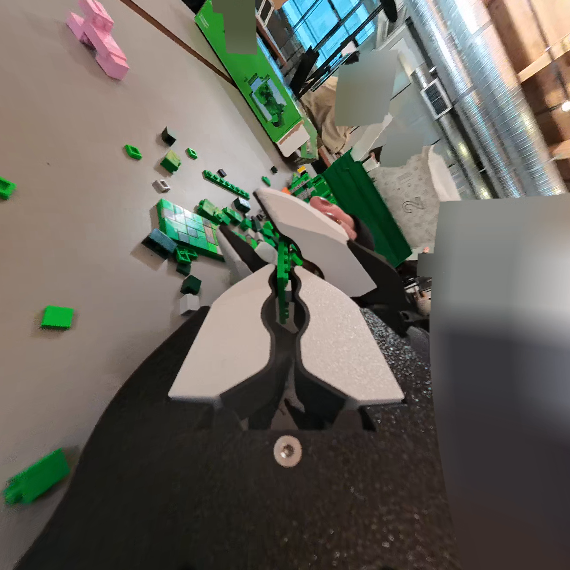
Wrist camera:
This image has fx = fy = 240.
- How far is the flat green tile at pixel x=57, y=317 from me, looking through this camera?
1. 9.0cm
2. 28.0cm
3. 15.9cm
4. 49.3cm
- 1.
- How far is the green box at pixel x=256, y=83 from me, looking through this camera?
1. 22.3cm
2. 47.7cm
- 2.
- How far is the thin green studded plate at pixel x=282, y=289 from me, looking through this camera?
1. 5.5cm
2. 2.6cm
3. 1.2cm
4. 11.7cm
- 4.
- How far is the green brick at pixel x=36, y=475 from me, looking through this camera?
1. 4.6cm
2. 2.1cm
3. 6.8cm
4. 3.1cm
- 3.
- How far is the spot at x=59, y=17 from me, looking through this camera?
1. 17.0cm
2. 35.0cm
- 1.
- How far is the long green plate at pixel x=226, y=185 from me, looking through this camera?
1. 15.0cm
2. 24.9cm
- 2.
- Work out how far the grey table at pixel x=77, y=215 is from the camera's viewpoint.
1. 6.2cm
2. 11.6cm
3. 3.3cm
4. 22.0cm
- 2.
